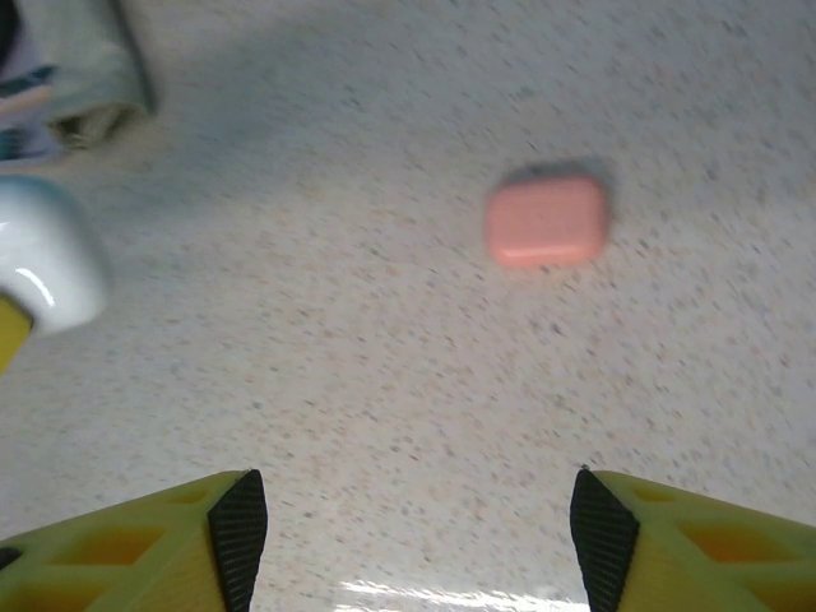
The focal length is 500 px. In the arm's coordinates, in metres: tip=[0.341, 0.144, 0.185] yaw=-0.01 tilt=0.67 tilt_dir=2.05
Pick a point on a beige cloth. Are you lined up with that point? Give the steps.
Beige cloth: pixel (80, 37)
Spot straight below the gripper: (536, 415)
Error right in the image ≈ -0.307 m
Error up in the image ≈ 0.267 m
Image right, in the arm's axes = (cos(yaw), sin(yaw)) = (cos(-0.01), sin(-0.01)) = (1.000, -0.010)
Image up, in the arm's axes = (-sin(yaw), cos(yaw)) = (0.010, 1.000)
Move = error right × image right + error up × image up = -0.307 × (1.000, -0.010) + 0.267 × (0.010, 1.000) = (-0.304, 0.270) m
Goal = tip + move = (0.341, 0.144) + (-0.304, 0.270) = (0.037, 0.414) m
Length of the move = √((-0.304)² + 0.270²) = 0.407 m
Lined up (within 0.02 m)? 0.407 ≥ 0.02, so no
